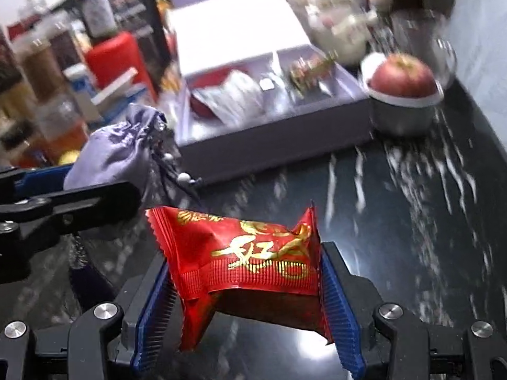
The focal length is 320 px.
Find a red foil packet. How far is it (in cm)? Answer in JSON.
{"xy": [249, 260], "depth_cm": 9.1}
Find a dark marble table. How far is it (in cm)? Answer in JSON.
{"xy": [438, 224], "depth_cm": 24.6}
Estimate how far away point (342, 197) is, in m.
0.303
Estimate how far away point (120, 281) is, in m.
0.275
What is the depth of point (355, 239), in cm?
25.9
